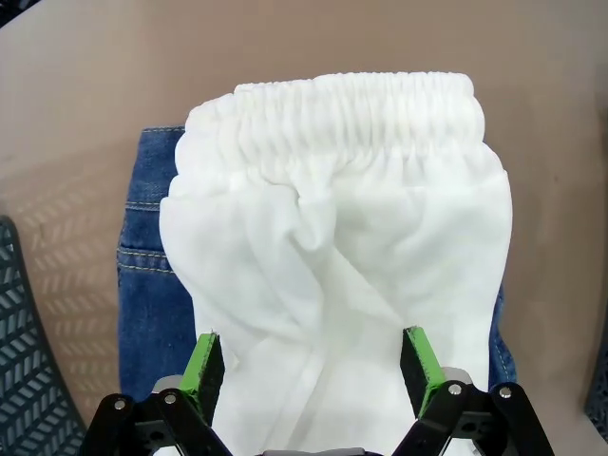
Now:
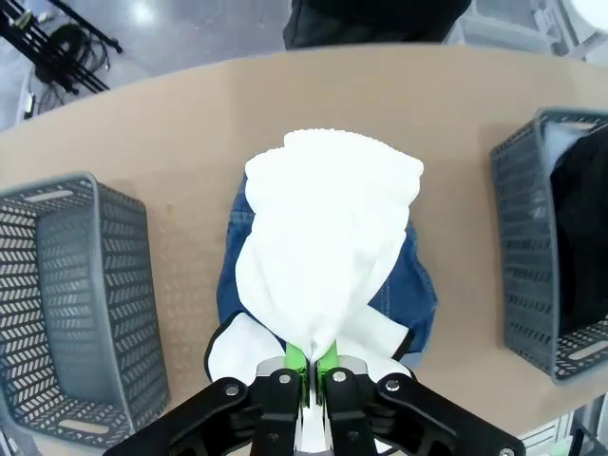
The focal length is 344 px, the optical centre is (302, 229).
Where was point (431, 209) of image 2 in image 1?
[526, 216]
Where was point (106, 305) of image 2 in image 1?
out of view
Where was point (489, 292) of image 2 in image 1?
[585, 345]
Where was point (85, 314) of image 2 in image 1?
out of view
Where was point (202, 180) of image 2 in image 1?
[81, 176]
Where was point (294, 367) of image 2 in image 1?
on the gripper
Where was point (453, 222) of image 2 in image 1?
[558, 239]
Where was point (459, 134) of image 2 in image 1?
[570, 70]
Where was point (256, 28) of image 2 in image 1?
out of view
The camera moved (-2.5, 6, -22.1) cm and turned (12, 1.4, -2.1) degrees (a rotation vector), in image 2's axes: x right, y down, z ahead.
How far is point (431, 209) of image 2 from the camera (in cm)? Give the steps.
Same point in image 1: (526, 216)
Lens distortion: too large to triangulate
Estimated depth ≈ 40.5 cm
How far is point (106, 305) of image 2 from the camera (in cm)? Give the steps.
Same point in image 1: out of view, so can't triangulate
Estimated depth ≈ 28.4 cm
